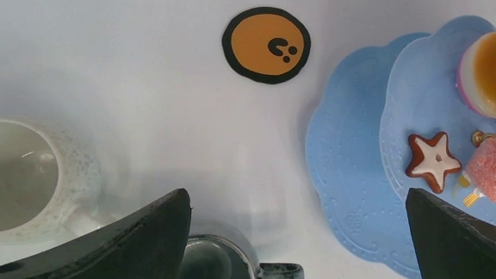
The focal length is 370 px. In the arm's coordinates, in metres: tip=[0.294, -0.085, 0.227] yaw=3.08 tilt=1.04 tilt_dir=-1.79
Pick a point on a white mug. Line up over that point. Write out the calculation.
White mug: at (17, 171)
Where the gripper would land: (243, 203)
Error right in the image ≈ -0.188 m
Error up in the image ≈ 0.026 m
Image right, in the arm's axes = (cos(yaw), sin(yaw)) = (cos(3.08), sin(3.08)) = (-0.998, 0.062)
Image up, in the arm's axes = (-sin(yaw), cos(yaw)) = (-0.062, -0.998)
Move = error right * image right + error up * image up = -0.188 * (-0.998, 0.062) + 0.026 * (-0.062, -0.998) = (0.186, -0.038) m
New position = tip + move = (0.294, -0.085) + (0.186, -0.038) = (0.480, -0.123) m
Distance to move = sqrt(0.186^2 + (-0.038)^2) = 0.190 m
Lined up before the move (within 0.02 m)? 0.190 >= 0.02, so no
